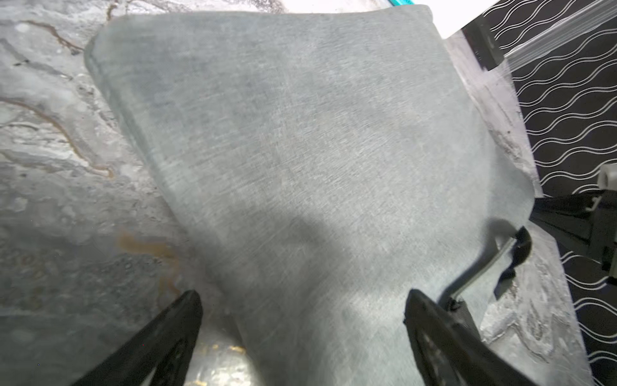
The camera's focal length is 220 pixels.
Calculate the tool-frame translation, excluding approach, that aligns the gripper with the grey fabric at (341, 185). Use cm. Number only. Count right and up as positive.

2.4, 2.5

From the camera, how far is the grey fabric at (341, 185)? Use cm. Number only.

14.1

